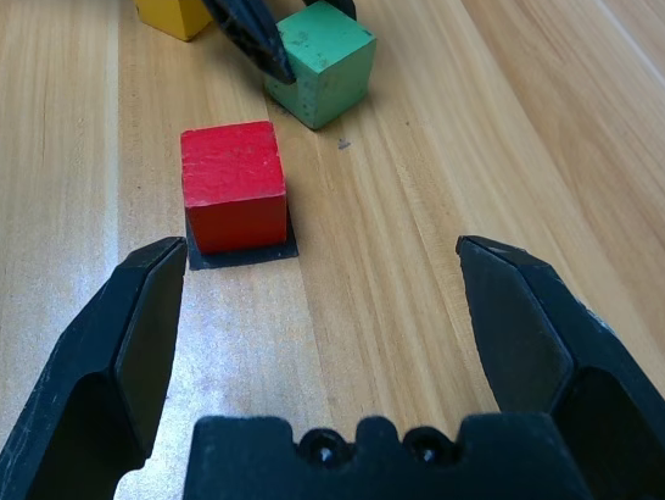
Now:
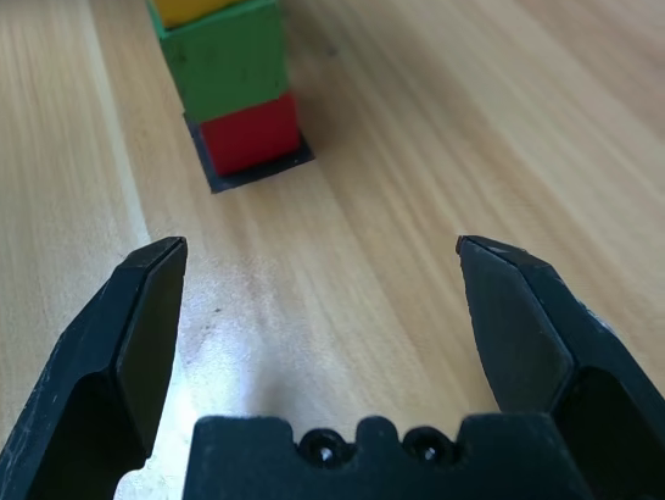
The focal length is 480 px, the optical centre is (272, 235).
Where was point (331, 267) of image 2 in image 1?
[290, 376]
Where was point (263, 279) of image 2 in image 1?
[221, 373]
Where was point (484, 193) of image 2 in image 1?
[457, 331]
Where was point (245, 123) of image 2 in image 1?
[235, 216]
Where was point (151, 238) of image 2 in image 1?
hidden
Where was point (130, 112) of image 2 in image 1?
[132, 161]
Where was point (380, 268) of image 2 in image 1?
[337, 389]
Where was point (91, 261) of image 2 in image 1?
[58, 312]
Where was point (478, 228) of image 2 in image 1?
[443, 368]
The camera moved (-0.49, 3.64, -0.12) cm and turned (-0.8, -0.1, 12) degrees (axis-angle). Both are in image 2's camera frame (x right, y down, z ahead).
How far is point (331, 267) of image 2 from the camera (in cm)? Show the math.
In image 1: (290, 376)
Lens distortion: small
With the camera's turn undone = (290, 376) rotated by (0.8, 0.1, -12) degrees = (319, 362)
Shift in y = 362 - 267 = 95 px
Pixels from centre = 362 - 235 = 127 px
Depth = (focal length * move down - pixels from centre * move ahead) / shift = (480 * 3.64 - 127 * (-0.12)) / 95 = (1747.2 - (-15.24)) / 95 = 1762.44 / 95 = 18.6 cm
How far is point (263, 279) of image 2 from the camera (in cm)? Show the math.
In image 1: (221, 373)
Lens distortion: small
With the camera's turn undone = (221, 373) rotated by (0.8, 0.1, -12) degrees = (251, 373)
Shift in y = 373 - 279 = 94 px
Pixels from centre = 373 - 235 = 138 px
Depth = (focal length * move down - pixels from centre * move ahead) / shift = (480 * 3.64 - 138 * (-0.12)) / 94 = (1747.2 - (-16.56)) / 94 = 1763.76 / 94 = 18.8 cm
